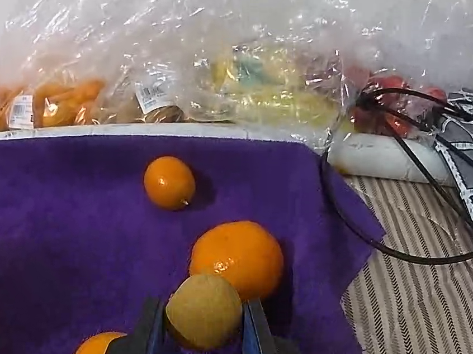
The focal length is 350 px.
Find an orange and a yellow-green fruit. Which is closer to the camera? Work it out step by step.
Orange: pixel (241, 252), depth ≈ 14.9 cm
Yellow-green fruit: pixel (203, 312), depth ≈ 10.9 cm
Depths: 10.9 < 14.9
Answer: yellow-green fruit
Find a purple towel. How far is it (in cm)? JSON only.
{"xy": [51, 244], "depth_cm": 21.0}
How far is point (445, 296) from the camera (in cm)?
16.3
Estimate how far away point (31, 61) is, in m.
0.320
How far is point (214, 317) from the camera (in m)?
0.109
